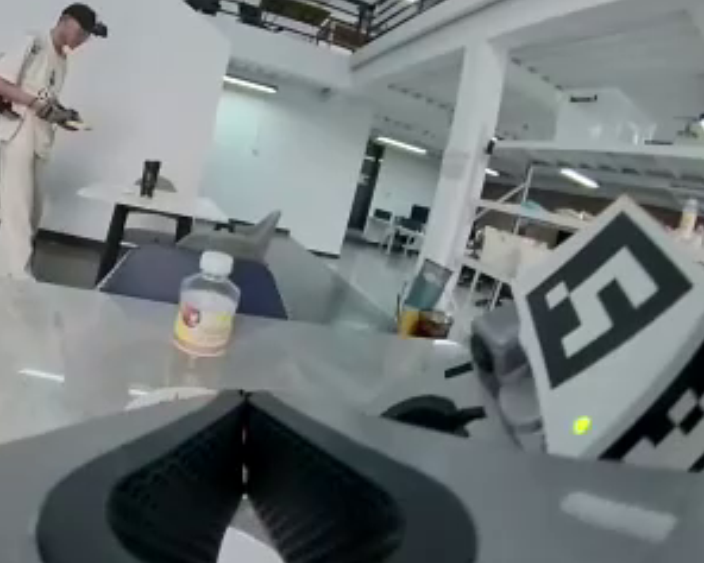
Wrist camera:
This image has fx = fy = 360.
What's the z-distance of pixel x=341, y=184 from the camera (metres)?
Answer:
5.95 meters or so.
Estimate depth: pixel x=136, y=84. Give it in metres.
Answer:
2.23 meters.
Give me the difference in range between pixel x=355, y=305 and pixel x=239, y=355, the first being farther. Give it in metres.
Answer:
3.24 meters farther.
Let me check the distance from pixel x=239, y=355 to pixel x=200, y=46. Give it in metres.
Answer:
About 2.98 meters apart.
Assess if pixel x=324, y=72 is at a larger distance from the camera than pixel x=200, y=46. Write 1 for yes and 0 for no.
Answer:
1
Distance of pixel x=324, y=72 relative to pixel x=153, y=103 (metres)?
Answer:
Looks like 2.61 meters.
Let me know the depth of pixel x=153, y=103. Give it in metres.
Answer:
I'd say 2.36 meters.
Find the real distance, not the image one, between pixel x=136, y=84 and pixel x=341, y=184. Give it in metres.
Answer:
The distance is about 4.02 meters.
